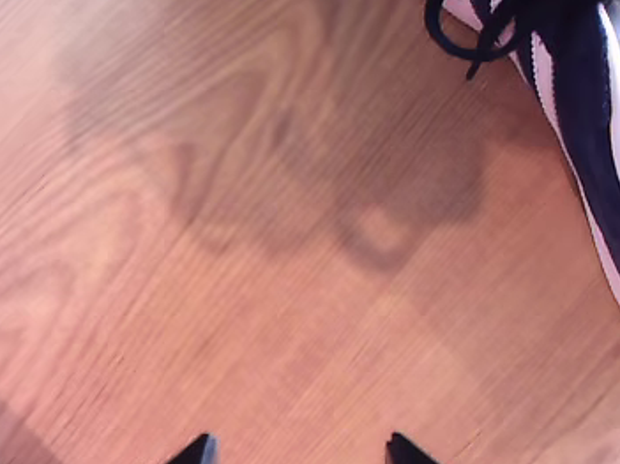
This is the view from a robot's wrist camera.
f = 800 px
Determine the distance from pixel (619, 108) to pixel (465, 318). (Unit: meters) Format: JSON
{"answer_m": 0.110}
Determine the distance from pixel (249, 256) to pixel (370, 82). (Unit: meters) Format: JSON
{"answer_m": 0.083}
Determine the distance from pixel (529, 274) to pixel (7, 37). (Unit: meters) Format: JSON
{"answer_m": 0.224}
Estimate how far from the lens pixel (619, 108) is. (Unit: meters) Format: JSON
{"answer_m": 0.228}
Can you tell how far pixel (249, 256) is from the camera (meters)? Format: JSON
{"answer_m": 0.313}
